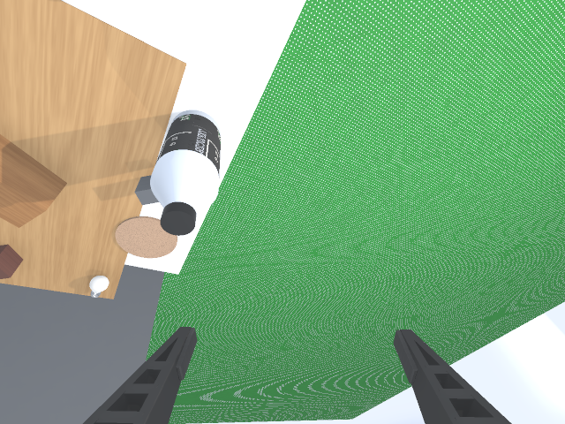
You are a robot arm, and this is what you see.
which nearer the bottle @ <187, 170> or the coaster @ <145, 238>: The bottle.
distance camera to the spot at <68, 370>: 64 centimetres.
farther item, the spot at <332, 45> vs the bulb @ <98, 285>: The spot at <332, 45>.
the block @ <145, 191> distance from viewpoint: 39 centimetres.
